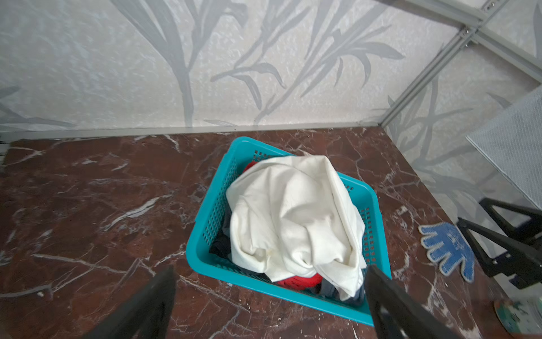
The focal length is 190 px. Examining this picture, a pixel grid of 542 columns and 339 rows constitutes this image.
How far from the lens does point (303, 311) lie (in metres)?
0.372

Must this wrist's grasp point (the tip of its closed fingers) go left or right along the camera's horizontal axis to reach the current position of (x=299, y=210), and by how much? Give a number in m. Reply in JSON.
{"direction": "right", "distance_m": 0.045}

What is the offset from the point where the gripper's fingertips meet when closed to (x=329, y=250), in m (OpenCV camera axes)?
(0.074, 0.044, 0.143)

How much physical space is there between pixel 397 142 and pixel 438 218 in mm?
335

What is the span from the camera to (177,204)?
41.0 cm

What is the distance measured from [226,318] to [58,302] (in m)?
0.252

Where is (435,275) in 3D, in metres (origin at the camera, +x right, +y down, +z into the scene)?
(0.438, 0.262, 0.500)

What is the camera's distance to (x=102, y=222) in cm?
35.3

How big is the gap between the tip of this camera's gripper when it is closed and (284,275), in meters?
0.220

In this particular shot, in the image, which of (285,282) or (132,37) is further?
(132,37)

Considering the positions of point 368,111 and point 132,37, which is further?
point 368,111

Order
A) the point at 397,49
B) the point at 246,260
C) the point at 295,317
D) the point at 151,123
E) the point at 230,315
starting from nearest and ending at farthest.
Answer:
the point at 246,260, the point at 230,315, the point at 295,317, the point at 151,123, the point at 397,49

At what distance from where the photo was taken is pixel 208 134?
53.0 cm

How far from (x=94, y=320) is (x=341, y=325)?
42.5 cm

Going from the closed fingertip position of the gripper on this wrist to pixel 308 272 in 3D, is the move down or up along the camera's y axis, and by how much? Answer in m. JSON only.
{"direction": "down", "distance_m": 0.088}

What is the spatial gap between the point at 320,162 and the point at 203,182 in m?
0.272

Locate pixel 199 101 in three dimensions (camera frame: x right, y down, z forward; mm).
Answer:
(-186, -165, 501)

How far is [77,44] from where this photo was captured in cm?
33.3

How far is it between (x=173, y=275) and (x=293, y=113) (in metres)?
0.615

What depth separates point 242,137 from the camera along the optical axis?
419 millimetres

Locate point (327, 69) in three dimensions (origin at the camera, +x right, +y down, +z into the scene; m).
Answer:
(0.167, -0.270, 0.556)

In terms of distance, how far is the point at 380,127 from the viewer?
81.3 centimetres

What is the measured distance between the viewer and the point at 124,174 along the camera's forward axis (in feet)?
1.349

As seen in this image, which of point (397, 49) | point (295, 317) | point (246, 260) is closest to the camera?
point (246, 260)

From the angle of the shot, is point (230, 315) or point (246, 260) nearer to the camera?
point (246, 260)

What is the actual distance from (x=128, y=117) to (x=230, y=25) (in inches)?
12.64

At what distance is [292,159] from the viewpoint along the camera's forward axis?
0.392 m
